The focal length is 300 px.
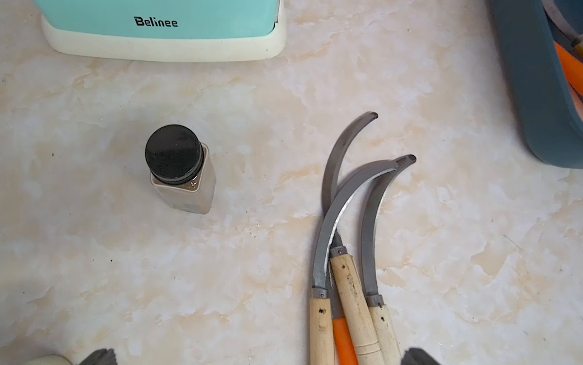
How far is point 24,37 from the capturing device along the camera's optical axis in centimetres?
33.2

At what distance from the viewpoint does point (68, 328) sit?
256mm

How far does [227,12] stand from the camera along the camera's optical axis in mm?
306

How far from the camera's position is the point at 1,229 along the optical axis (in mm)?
269

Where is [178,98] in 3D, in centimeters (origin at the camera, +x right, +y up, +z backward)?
(-13.2, 9.0, -34.3)

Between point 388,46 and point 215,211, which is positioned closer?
point 215,211

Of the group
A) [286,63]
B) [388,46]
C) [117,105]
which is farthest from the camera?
[388,46]

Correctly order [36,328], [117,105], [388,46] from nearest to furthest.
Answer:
[36,328] → [117,105] → [388,46]

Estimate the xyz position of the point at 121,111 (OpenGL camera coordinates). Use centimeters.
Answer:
(-19.3, 7.5, -32.7)

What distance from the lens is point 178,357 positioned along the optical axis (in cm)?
26.7

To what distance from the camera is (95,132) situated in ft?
1.032

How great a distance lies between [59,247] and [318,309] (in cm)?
26.0

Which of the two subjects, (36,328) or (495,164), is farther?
(495,164)

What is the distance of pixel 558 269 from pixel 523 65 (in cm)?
21.5

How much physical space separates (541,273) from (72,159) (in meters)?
0.513

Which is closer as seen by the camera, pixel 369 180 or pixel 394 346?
pixel 394 346

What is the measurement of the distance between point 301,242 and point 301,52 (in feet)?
0.721

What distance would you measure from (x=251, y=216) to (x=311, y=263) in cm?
7.7

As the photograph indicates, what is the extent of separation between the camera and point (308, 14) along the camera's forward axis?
1.339 ft

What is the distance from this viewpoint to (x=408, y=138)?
378 mm

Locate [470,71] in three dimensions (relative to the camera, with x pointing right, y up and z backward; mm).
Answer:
(222, 130, -422)

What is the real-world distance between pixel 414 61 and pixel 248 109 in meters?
0.220

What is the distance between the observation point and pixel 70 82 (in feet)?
1.070
